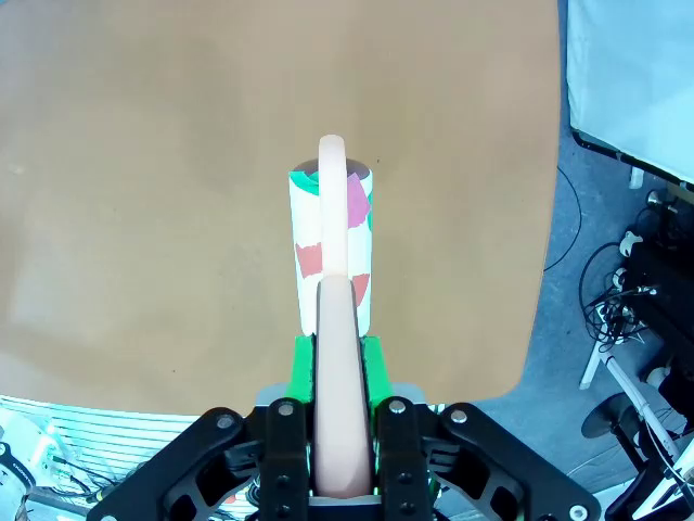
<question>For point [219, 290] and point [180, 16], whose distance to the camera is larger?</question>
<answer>point [219, 290]</answer>
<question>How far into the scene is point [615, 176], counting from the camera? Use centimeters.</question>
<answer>119.1</answer>
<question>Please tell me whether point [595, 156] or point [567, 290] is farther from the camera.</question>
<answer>point [567, 290]</answer>
